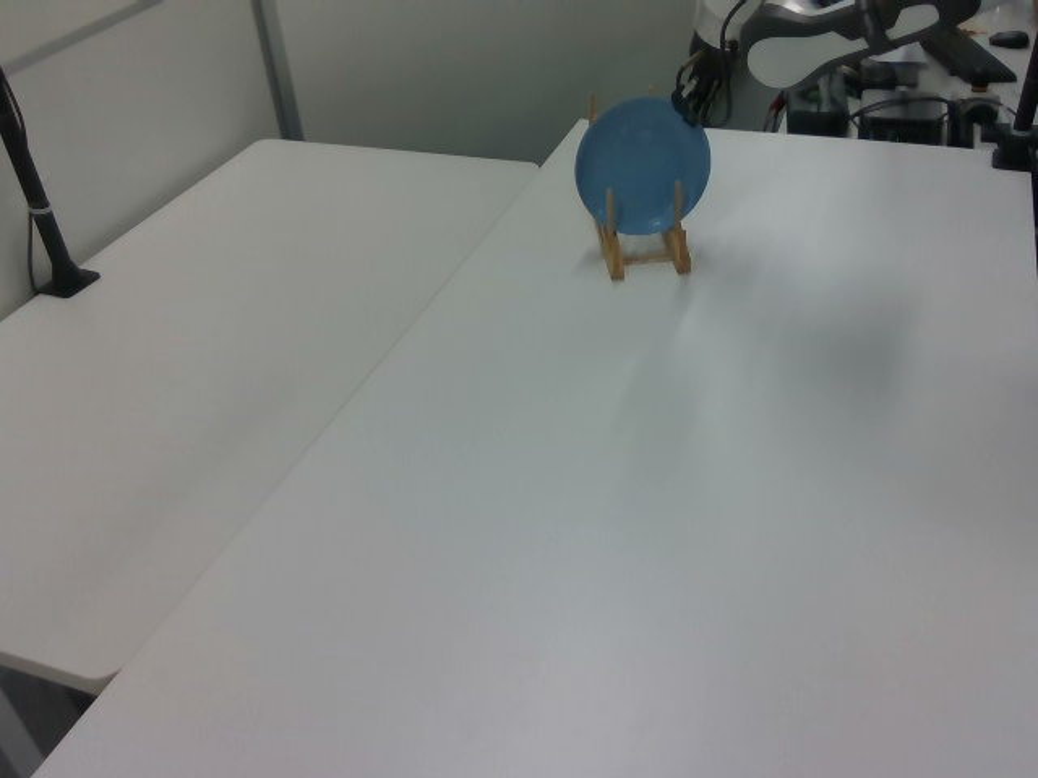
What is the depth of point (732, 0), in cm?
115.9
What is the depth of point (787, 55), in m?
1.07
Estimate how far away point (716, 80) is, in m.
1.31
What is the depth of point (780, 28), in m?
1.06
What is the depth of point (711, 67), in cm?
126.8
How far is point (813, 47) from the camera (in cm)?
105.7
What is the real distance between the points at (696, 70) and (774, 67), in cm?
21.4
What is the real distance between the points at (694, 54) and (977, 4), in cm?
38.5
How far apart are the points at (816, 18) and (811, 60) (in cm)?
4.4
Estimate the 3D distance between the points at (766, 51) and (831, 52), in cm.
6.9
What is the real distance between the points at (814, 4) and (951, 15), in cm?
15.3
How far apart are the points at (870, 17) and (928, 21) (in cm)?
5.6
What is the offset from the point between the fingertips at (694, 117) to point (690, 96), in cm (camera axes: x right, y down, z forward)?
-2.4, -0.1, -9.8
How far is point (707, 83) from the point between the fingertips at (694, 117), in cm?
10.4
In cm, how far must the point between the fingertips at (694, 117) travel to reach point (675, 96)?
11.2
